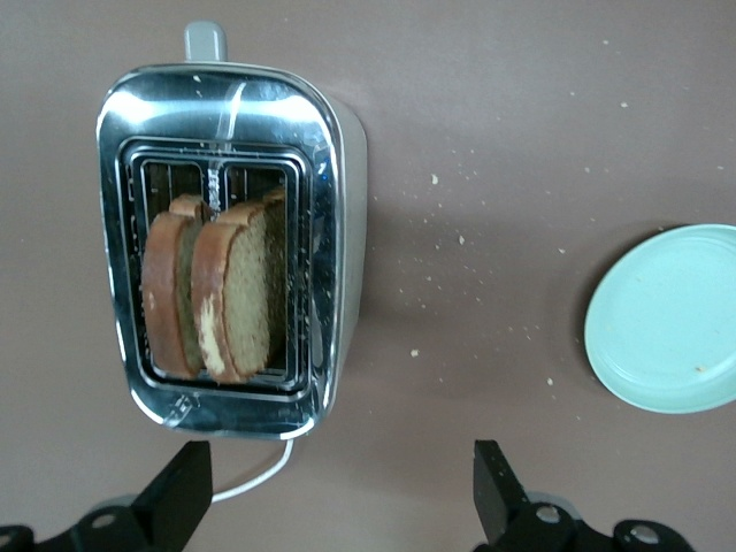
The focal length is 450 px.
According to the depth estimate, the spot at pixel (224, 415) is 0.31 m from the camera.
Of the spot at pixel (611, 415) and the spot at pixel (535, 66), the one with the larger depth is the spot at pixel (611, 415).
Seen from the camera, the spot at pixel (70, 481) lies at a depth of 0.58 m.
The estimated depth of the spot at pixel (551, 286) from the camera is 0.45 m.
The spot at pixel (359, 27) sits 0.40 m from the camera.
